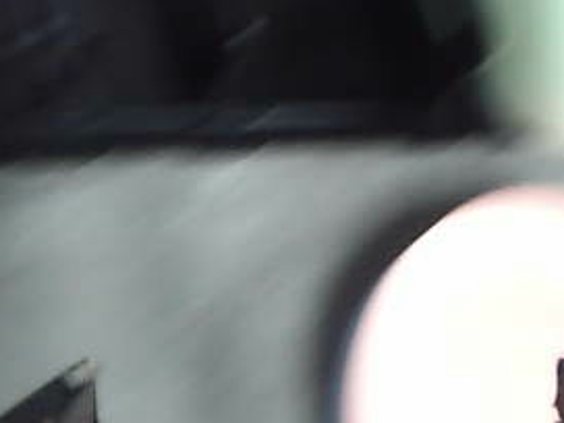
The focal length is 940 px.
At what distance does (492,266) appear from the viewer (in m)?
0.378

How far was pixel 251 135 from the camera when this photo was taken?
347mm

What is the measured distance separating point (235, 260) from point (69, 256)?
0.059 m

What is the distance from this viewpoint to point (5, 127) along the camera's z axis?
0.296 meters

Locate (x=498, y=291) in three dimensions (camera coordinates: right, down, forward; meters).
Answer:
(0.087, 0.032, 0.377)

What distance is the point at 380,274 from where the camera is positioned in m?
0.363

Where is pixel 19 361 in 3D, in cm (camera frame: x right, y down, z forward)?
(-8.1, 4.6, 29.8)

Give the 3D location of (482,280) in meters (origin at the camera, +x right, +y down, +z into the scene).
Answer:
(0.080, 0.028, 0.375)

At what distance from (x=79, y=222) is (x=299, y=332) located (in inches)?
3.39

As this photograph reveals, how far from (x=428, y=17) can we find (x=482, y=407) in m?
0.157

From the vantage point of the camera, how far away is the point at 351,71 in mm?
389

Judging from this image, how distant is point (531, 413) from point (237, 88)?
0.552 feet

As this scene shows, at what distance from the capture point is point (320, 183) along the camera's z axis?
36.8 centimetres

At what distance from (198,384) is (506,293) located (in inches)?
5.32

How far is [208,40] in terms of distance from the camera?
1.007ft

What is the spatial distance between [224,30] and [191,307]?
9.8cm

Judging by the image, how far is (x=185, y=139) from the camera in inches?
13.31

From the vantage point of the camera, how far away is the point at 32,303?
0.306 metres
